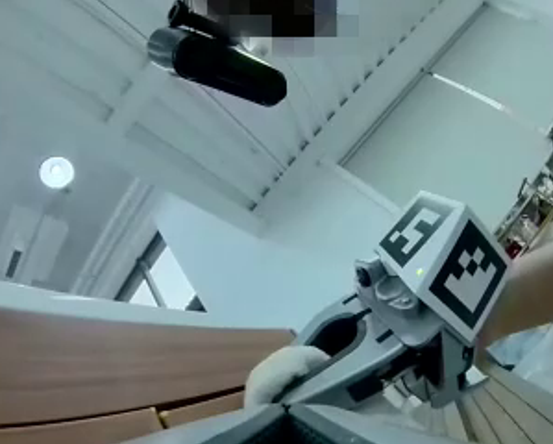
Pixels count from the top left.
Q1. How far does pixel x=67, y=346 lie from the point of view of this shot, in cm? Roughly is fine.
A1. 14 cm

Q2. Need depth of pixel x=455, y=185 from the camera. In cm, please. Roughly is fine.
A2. 269 cm

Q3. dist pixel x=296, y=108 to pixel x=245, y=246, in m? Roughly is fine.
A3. 1.75 m

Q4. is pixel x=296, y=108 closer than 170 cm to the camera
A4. no

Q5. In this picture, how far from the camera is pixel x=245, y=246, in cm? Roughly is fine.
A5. 350 cm

